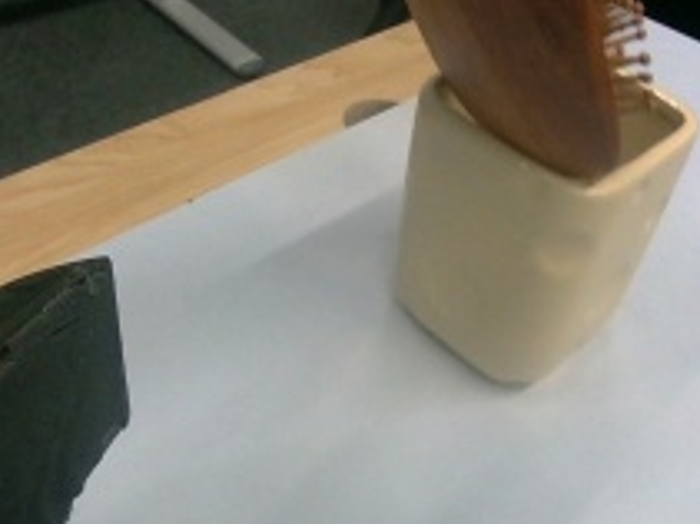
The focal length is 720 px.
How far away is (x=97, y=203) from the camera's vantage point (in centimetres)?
39.5

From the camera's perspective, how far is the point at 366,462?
0.890 ft

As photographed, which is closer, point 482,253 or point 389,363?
point 482,253

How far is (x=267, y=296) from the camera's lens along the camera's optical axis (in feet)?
1.07

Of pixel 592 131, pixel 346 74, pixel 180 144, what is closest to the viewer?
pixel 592 131

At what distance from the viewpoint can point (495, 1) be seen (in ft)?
0.56

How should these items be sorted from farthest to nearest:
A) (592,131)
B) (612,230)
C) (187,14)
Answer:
(187,14)
(612,230)
(592,131)

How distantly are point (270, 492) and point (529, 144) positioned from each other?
5.97 inches

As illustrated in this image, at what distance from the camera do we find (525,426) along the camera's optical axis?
11.25 inches

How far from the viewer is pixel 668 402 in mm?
296

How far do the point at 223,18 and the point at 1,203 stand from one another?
1.48 metres

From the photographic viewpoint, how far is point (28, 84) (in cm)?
152.8

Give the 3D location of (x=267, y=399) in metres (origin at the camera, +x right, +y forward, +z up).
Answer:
(-0.032, 0.289, -0.055)

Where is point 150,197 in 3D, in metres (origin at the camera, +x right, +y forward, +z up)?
(-0.106, 0.400, 0.035)

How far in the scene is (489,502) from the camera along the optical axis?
0.858 feet

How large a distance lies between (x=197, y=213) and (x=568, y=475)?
213 mm

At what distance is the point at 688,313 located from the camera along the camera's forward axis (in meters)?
0.33

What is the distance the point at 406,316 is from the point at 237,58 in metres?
1.36

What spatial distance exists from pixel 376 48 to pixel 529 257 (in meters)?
0.33

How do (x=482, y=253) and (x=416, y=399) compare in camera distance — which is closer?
(x=482, y=253)

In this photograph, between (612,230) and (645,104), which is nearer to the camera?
(612,230)

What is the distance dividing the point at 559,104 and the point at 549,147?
0.02 metres

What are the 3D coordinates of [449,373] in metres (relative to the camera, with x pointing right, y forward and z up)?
(0.043, 0.302, -0.047)
